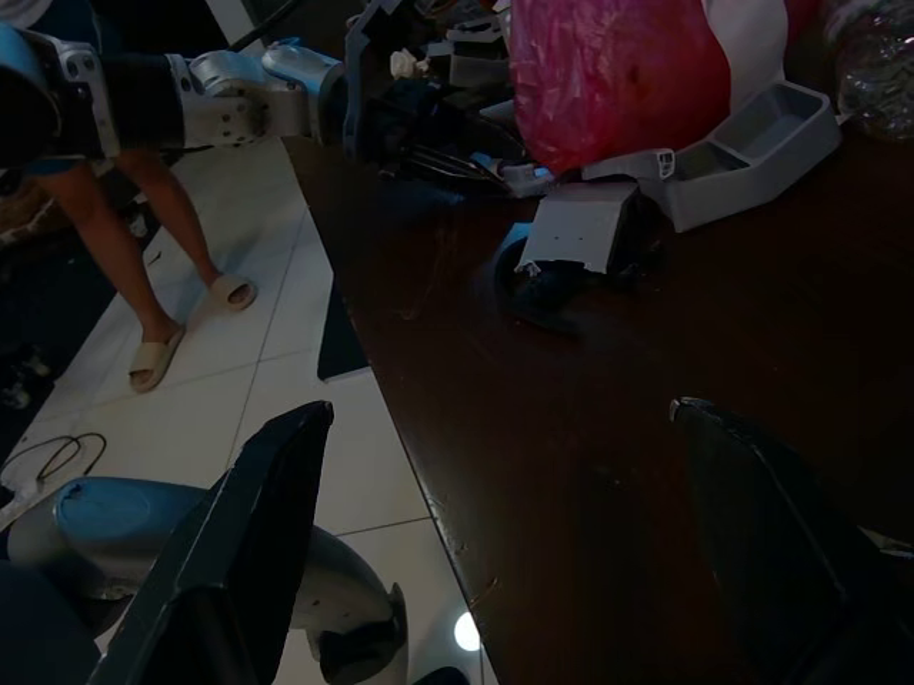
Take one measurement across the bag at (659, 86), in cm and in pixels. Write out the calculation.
Real size ~ 15.2 cm
Opposite edges: (516, 86), (764, 86)
Size in the image = 764 - 516 = 248 px
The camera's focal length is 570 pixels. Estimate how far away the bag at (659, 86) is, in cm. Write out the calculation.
Depth = focal length * real size / size in the image = 570 * 15.2 / 248 = 34.9 cm
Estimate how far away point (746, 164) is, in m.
0.301
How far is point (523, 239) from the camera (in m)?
0.344
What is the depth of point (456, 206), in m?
0.423
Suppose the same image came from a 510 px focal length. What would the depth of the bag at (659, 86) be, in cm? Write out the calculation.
Depth = focal length * real size / size in the image = 510 * 15.2 / 248 = 31.3 cm
